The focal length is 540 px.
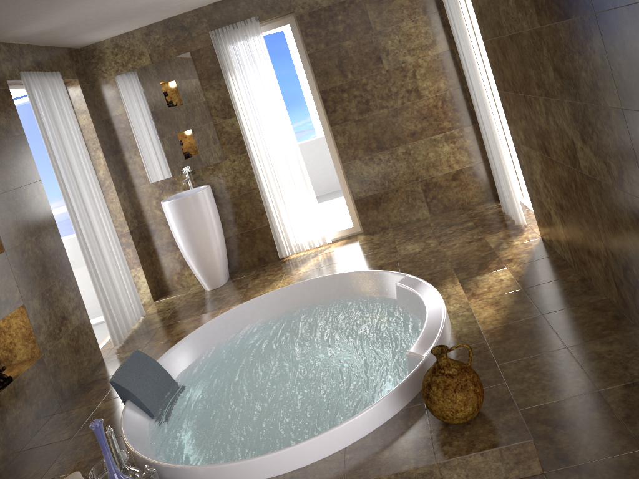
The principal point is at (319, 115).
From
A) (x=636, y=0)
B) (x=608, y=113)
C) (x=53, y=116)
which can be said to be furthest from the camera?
(x=53, y=116)

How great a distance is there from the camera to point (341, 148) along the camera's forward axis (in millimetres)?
5017

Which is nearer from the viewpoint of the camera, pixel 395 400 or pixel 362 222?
pixel 395 400

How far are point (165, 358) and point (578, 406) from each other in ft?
7.45

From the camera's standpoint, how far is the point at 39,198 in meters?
3.91

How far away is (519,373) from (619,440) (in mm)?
542

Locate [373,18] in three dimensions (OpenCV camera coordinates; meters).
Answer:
(0.49, -0.88, 4.90)

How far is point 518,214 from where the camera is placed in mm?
4066

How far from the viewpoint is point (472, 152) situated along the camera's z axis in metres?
4.93

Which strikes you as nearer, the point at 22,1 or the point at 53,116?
the point at 22,1

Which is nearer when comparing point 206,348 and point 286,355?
point 286,355

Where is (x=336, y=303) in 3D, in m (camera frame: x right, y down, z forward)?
(0.11, 1.23, 3.53)

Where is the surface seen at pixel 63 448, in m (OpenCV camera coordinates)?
(-1.40, 1.83, 2.96)

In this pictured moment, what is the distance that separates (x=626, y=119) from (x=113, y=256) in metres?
4.02

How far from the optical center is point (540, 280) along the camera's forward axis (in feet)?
10.3

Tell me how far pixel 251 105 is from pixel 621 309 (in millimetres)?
3375

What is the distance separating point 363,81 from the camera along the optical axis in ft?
16.2

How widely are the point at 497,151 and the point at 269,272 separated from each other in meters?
2.29

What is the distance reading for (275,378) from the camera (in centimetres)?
282

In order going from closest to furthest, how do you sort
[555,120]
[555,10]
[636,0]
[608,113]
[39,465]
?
[636,0]
[608,113]
[555,10]
[555,120]
[39,465]

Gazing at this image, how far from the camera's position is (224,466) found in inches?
80.8

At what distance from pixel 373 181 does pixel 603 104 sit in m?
3.07

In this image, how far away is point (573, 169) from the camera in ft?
8.73
